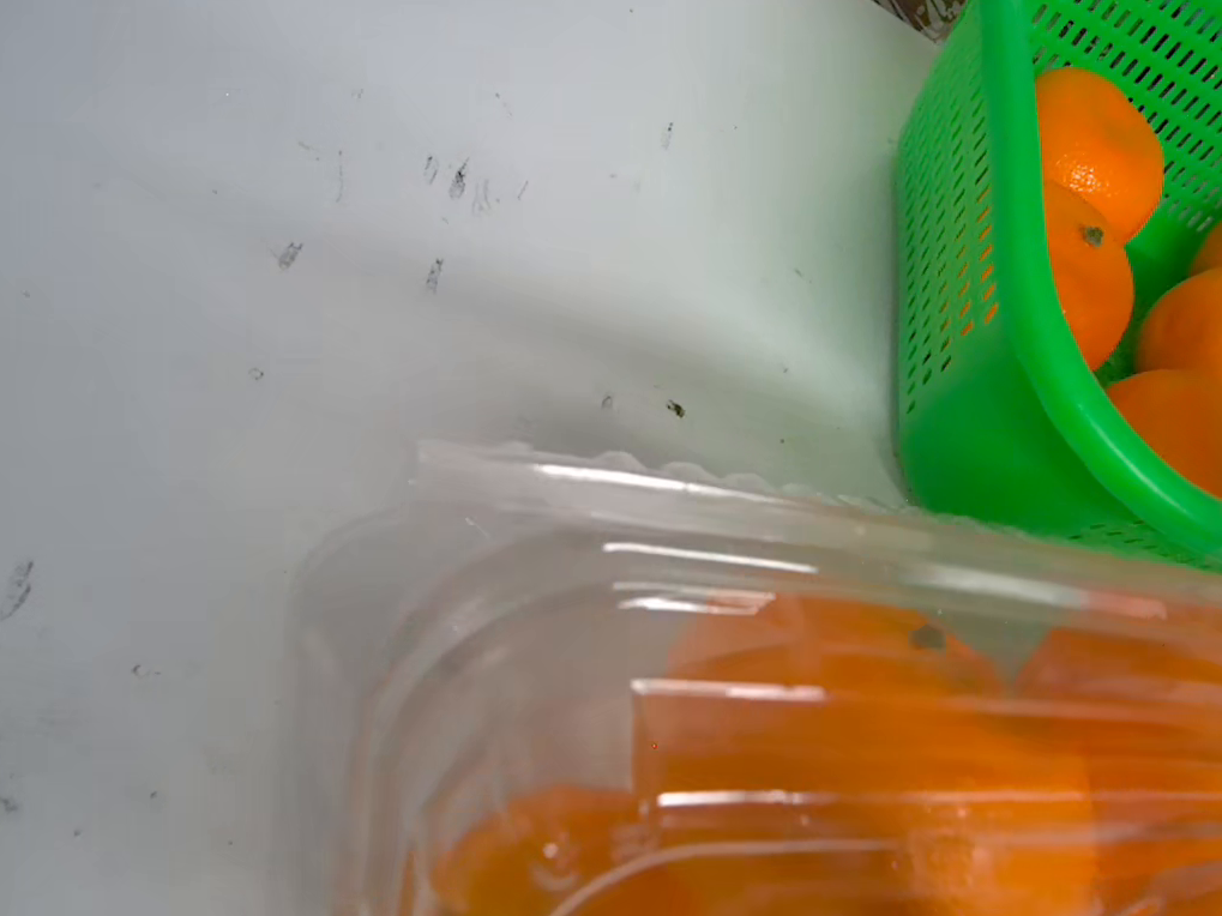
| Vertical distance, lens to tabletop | 8.3 inches |
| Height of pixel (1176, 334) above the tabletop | 1.5 inches |
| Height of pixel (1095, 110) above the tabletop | 2.3 inches |
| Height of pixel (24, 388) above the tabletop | 0.0 inches |
